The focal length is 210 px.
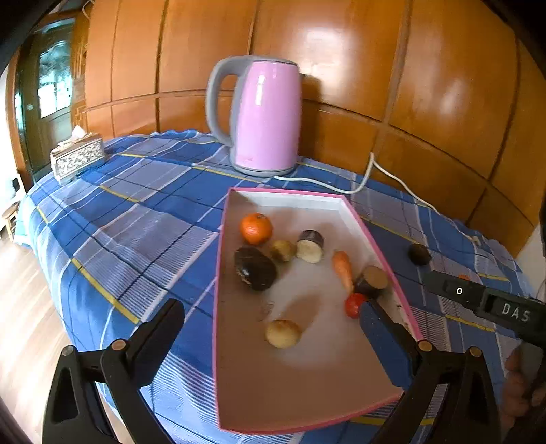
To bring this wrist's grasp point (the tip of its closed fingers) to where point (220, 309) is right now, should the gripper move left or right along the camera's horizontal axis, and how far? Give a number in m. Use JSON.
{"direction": "left", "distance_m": 0.047}

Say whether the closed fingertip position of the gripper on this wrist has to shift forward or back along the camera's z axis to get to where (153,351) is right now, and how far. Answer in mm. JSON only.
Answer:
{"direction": "back", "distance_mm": 63}

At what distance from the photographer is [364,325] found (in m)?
0.095

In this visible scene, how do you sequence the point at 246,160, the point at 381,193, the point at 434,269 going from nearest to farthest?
the point at 434,269, the point at 246,160, the point at 381,193

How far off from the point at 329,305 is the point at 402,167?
18.41 inches

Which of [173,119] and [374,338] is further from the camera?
[173,119]

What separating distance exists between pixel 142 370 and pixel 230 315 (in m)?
0.131

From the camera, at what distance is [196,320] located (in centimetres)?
17.5

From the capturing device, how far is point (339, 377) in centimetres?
14.7

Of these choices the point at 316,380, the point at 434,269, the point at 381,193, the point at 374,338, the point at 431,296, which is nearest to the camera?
the point at 374,338

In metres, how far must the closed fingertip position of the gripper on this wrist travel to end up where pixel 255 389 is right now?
0.087

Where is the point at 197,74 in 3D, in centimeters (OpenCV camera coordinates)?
(-23.4, -52.0, 48.7)

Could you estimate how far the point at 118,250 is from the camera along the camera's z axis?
0.726ft

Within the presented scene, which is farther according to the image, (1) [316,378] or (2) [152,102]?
(2) [152,102]

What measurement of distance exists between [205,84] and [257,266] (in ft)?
2.057

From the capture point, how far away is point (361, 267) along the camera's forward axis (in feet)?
0.827

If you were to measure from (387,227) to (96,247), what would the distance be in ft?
1.571

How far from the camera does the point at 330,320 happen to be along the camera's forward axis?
0.192 metres

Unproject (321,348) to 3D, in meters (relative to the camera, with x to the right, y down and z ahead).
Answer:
(0.046, 0.101, 0.169)

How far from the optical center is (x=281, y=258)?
0.237 m

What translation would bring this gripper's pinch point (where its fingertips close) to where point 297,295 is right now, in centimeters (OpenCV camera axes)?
(2.7, 2.5, 8.1)

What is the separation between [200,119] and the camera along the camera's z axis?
1.945 ft

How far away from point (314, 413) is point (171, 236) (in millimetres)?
258

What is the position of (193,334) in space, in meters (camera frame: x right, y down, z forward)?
(-0.069, 0.086, 0.164)

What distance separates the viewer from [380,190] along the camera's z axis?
45.8 centimetres

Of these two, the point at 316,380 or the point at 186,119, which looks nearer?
the point at 316,380

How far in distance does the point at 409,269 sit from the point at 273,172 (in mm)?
308
